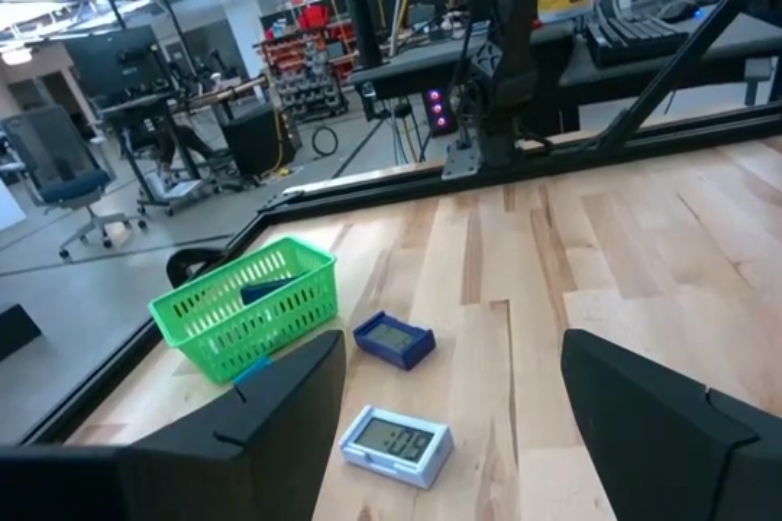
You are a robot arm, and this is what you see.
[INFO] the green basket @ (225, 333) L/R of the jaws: left
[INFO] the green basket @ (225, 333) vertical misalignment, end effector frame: 12.5 cm down
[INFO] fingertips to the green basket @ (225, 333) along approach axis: 23.7 cm
